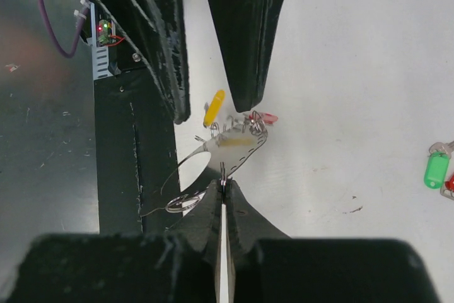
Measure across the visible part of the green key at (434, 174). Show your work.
Physical span: about 4.8 cm
Edges: (431, 188), (441, 152)
Span in pixels = sqrt((441 - 431)^2 + (188 - 152)^2) = 37 px
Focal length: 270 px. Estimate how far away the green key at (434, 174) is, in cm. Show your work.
Depth = focal length * physical span / span in pixels = 270 * 4.8 / 37 = 35.0 cm
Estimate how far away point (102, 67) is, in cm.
43.9
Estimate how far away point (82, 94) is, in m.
0.438
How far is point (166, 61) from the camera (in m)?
0.112
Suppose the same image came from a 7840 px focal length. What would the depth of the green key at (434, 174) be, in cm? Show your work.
Depth = focal length * physical span / span in pixels = 7840 * 4.8 / 37 = 1017.1 cm
